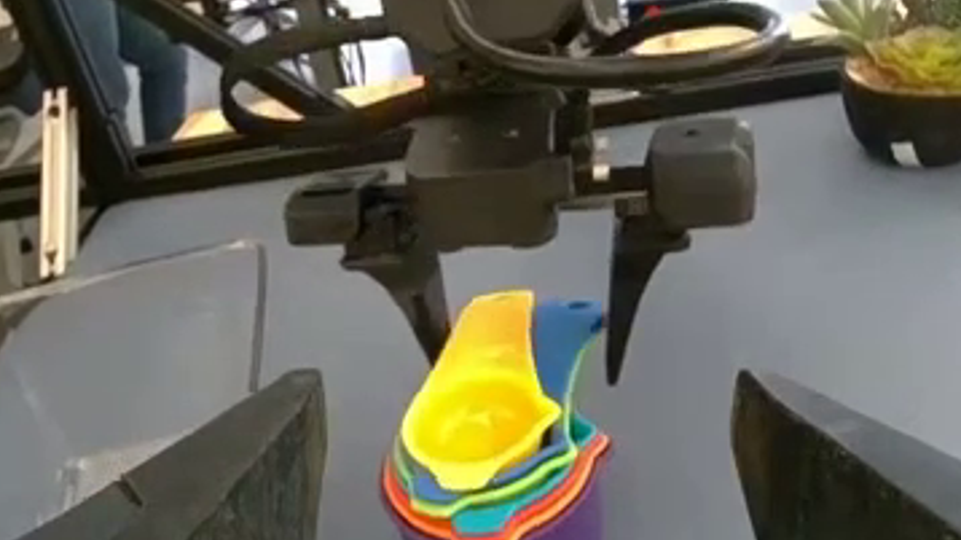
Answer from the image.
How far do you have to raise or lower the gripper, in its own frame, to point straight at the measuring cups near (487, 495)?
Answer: 4.7 in down
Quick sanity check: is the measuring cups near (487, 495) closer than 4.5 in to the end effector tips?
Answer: No
